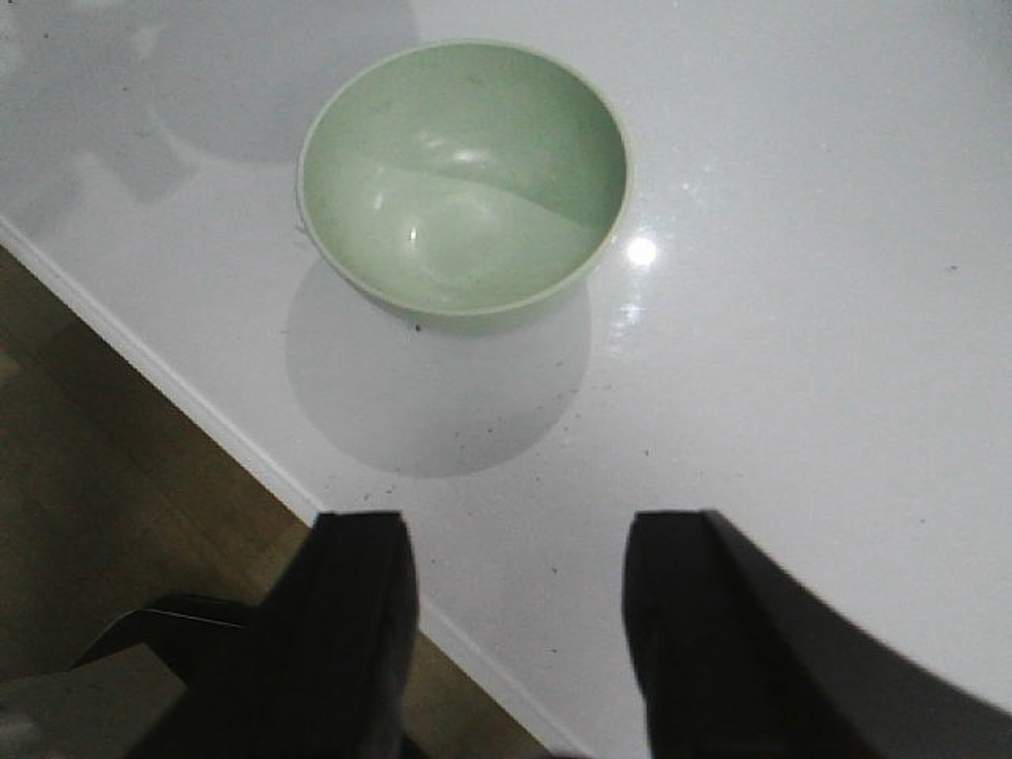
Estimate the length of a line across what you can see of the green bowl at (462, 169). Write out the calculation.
Actual size ≈ 12.8 cm
Edges: (299, 178), (625, 178)
Size in pixels = 625 − 299 = 326 px
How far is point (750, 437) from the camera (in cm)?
33.1
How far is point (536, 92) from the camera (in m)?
0.336
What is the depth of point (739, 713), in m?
0.075
